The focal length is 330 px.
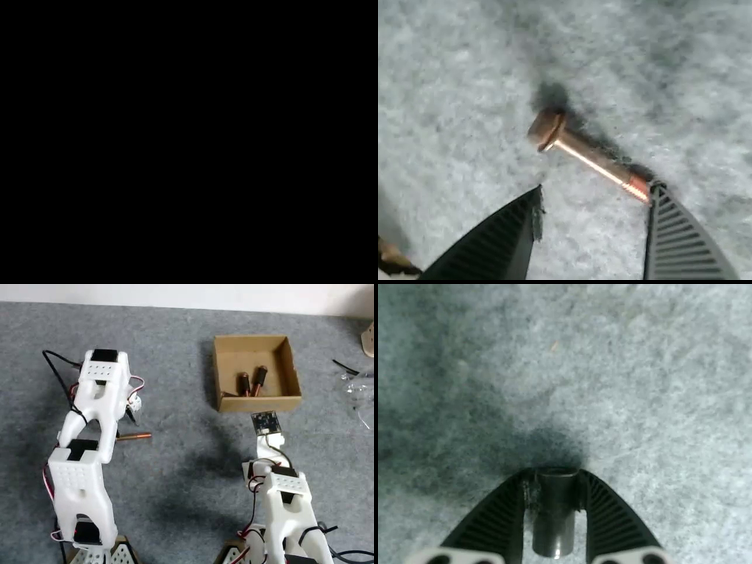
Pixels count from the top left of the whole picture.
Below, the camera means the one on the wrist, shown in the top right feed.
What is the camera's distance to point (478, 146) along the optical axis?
152 millimetres

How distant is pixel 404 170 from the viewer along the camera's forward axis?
6.66 inches

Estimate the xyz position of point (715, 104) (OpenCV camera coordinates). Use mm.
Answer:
(54, -13, 124)

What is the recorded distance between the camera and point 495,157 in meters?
0.153

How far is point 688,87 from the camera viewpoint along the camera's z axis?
4.81 inches

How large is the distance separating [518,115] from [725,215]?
0.101 meters

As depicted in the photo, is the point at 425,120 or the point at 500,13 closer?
the point at 500,13

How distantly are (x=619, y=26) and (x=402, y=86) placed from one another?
0.306 feet

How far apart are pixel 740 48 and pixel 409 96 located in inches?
5.08

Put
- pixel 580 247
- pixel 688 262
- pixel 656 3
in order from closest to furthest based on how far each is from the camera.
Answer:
1. pixel 688 262
2. pixel 656 3
3. pixel 580 247

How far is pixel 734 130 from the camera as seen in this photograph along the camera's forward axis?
0.419 feet

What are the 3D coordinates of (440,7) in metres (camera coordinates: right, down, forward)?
(-0.045, -0.048, 0.121)

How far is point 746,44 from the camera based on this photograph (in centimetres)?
11.2

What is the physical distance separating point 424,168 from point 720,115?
13.6cm

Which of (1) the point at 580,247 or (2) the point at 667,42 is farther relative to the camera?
(1) the point at 580,247

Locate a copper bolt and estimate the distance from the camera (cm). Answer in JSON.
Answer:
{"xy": [586, 154], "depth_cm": 13.9}

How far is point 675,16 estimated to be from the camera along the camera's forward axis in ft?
0.364

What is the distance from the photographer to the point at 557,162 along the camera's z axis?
0.149m
